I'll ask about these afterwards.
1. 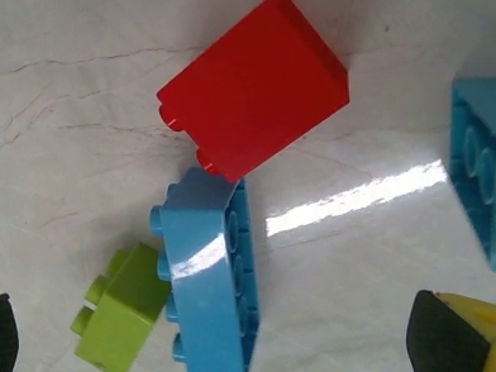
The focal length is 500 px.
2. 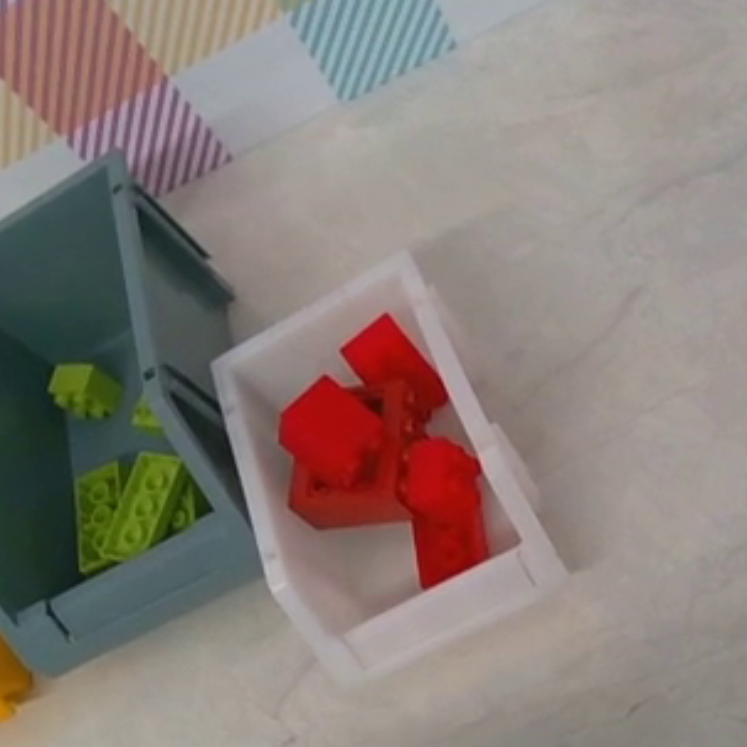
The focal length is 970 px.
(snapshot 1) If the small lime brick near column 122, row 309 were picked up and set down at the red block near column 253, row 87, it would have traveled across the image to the right.
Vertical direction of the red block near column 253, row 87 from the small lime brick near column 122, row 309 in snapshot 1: up
